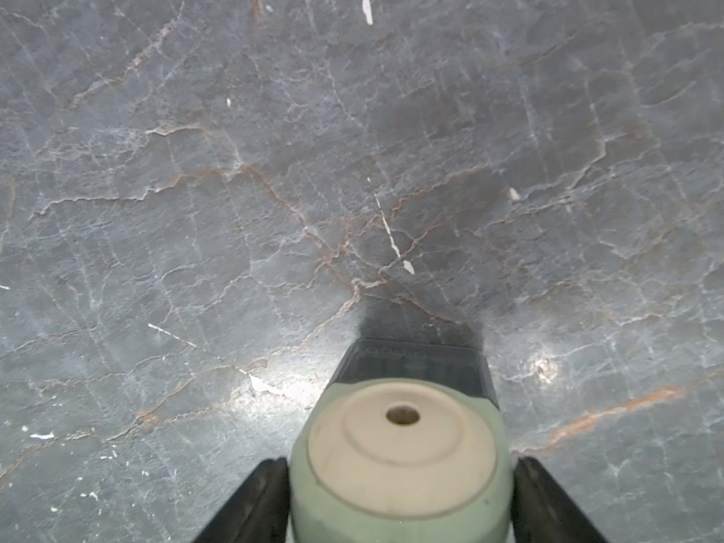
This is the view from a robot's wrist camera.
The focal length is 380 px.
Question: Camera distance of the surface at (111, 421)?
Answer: 19.9 cm

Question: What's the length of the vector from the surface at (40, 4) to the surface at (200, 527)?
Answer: 23.0 cm

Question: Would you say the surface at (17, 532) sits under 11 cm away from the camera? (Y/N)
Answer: N

